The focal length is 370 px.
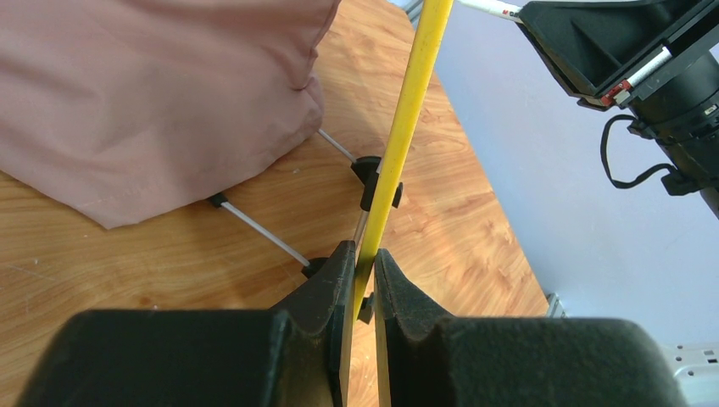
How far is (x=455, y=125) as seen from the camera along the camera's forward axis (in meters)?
0.750

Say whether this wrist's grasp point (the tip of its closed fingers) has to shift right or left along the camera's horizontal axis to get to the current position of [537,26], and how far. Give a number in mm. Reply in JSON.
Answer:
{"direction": "right", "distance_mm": 124}

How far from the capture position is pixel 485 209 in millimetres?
686

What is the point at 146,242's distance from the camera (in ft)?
0.750

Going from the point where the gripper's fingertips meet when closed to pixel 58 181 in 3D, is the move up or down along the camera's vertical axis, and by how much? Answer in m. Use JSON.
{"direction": "up", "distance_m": 0.032}

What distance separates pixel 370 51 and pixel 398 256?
0.354 metres

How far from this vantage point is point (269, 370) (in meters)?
0.033

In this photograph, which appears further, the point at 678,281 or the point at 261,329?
the point at 678,281

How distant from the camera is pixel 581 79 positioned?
0.261 meters

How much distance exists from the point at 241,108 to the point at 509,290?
1.716 ft

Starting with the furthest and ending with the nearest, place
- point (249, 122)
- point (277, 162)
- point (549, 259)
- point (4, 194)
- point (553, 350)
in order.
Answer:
point (549, 259) > point (277, 162) > point (249, 122) > point (4, 194) > point (553, 350)

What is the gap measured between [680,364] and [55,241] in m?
0.622

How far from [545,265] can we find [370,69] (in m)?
0.554

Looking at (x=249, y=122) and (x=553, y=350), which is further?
(x=249, y=122)

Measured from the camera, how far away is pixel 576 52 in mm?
261

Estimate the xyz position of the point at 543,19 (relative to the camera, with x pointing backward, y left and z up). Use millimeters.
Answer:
(-259, -127, 134)

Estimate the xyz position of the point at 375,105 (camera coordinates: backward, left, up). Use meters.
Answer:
(-0.526, -0.013, 0.146)

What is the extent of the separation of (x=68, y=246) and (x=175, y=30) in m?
0.153

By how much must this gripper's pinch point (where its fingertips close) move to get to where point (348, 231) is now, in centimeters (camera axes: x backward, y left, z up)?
(-22.6, 1.7, -0.7)

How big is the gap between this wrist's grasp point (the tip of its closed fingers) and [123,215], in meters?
0.159

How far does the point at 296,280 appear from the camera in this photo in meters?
0.303

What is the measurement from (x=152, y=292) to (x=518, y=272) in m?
0.625

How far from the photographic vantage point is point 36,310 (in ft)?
0.585

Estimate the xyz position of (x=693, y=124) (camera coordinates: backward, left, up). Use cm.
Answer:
(-26.3, -23.8, 6.0)

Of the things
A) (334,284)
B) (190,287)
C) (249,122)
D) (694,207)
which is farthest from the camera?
(694,207)

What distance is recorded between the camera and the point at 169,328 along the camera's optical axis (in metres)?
0.033

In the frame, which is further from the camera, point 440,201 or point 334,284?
point 440,201
